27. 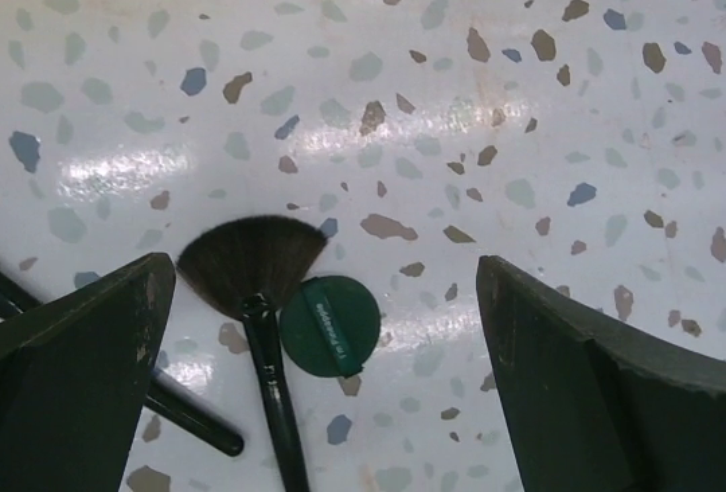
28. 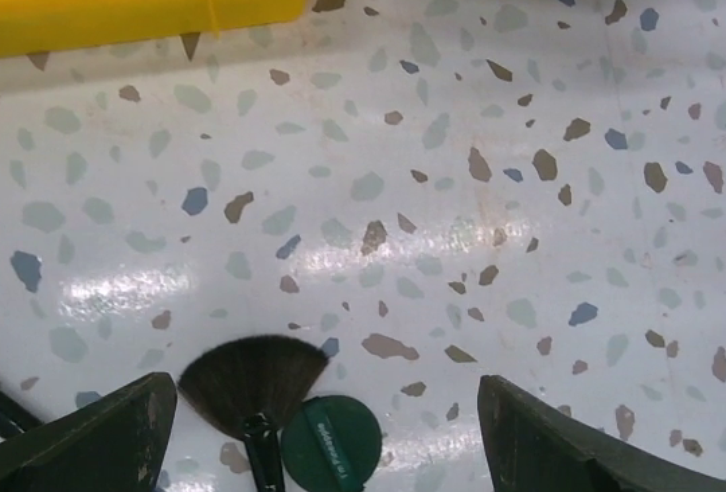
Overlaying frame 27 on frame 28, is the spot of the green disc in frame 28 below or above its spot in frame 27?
below
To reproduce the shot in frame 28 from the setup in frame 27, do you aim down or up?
up
